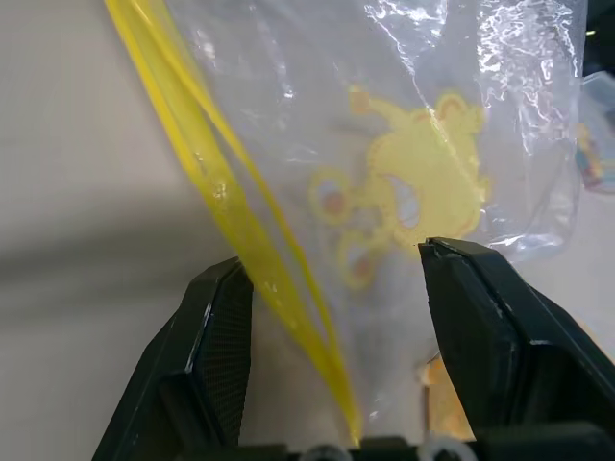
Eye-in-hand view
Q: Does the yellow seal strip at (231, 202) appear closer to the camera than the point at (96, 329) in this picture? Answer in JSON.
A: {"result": false}
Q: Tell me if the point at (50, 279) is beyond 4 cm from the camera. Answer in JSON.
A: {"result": true}
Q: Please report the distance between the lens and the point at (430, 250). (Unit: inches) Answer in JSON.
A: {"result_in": 3.7}
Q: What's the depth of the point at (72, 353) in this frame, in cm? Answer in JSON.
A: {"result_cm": 7.5}
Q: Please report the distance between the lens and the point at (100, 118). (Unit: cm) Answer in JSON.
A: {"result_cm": 9.5}
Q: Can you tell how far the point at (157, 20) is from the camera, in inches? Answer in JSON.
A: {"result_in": 4.1}
